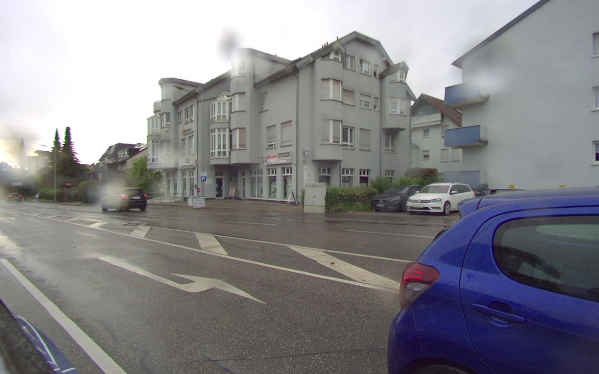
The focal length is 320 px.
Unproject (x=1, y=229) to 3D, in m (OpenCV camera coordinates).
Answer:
(-12.20, 1.69, 12.87)

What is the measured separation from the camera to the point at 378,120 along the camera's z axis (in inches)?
1073

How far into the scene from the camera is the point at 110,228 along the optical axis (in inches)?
485

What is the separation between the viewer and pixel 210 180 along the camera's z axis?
94.9ft

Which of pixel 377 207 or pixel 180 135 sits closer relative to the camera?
pixel 377 207

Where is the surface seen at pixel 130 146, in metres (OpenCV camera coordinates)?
(-39.02, -9.13, 72.73)

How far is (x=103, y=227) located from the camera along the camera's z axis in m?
12.4

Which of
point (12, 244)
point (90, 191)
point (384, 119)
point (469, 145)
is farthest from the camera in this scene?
point (90, 191)

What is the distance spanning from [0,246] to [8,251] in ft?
4.39

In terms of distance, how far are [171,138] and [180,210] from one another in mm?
12498

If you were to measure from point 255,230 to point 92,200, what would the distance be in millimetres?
36473

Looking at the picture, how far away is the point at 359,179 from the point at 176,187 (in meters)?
22.2

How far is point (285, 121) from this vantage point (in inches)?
913

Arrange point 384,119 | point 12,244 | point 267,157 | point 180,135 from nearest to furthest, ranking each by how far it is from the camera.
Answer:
point 12,244 → point 267,157 → point 384,119 → point 180,135

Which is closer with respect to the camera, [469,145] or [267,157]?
[469,145]

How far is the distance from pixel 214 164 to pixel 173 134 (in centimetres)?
841

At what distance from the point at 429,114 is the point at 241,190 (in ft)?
86.4

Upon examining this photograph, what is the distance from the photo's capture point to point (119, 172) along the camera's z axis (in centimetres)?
5469

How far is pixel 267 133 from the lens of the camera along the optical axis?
25.3 metres

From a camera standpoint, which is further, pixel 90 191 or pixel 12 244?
pixel 90 191

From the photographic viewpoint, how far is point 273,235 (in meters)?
9.57

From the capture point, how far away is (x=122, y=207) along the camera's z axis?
20888mm

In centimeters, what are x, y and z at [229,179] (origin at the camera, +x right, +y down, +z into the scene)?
(-667, -73, 3014)
